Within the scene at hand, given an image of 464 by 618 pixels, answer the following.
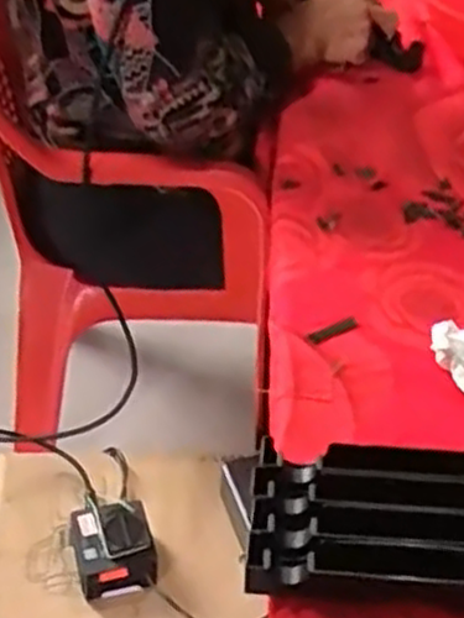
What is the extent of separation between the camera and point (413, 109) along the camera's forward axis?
0.980 m

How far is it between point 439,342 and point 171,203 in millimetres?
369

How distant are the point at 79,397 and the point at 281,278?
619mm

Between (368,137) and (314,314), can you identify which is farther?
(368,137)

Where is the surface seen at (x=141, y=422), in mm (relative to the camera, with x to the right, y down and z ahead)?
(-127, 159, 1236)

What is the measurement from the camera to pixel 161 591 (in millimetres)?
838

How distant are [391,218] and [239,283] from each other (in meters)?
0.236

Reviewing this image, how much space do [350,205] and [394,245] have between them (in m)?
0.069

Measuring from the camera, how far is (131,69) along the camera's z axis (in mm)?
832

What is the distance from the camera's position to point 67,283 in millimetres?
1061

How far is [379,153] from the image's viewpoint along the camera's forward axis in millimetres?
895

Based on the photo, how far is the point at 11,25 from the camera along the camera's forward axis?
6.689ft

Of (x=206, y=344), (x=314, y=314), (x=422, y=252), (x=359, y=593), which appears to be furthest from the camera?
(x=206, y=344)

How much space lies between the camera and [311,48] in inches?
40.04

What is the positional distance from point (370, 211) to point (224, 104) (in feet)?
0.586

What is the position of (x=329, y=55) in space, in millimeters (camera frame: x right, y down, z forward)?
(113, -288, 1030)

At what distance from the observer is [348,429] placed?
595 mm

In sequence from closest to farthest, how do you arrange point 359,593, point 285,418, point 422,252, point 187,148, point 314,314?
point 359,593 < point 285,418 < point 314,314 < point 422,252 < point 187,148

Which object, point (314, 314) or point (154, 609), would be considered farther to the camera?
point (154, 609)

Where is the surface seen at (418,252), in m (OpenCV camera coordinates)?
(0.166, -0.050, 0.777)

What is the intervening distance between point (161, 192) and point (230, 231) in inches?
3.68

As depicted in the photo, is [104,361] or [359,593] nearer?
[359,593]

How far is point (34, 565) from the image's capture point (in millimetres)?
860
